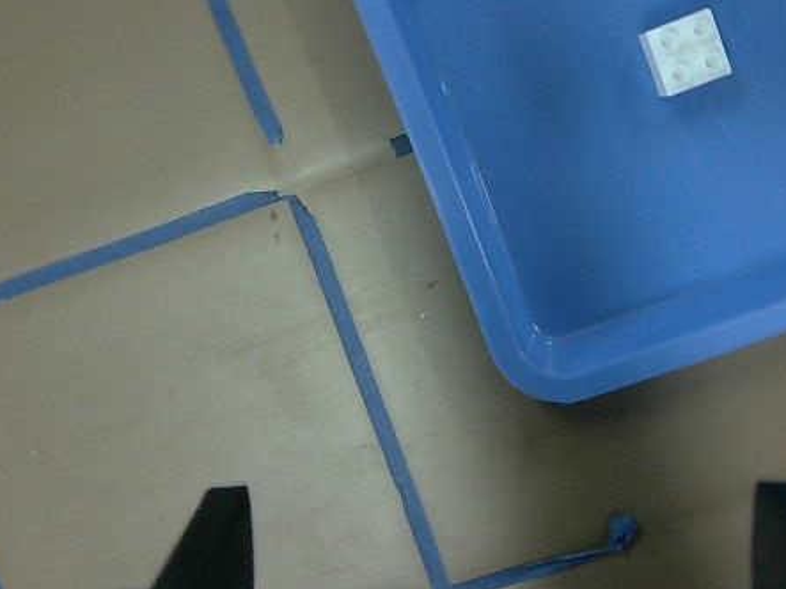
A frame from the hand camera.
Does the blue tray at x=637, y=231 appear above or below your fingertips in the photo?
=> Above.
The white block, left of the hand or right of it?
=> right
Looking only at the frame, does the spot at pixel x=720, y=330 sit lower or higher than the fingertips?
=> Higher.
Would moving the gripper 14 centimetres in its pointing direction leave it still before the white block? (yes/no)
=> Yes.
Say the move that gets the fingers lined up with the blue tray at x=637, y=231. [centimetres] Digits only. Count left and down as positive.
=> (-8.5, -1.1)
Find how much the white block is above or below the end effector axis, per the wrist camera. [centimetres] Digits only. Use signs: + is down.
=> -10.0
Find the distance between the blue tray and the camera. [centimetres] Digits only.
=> 42.1
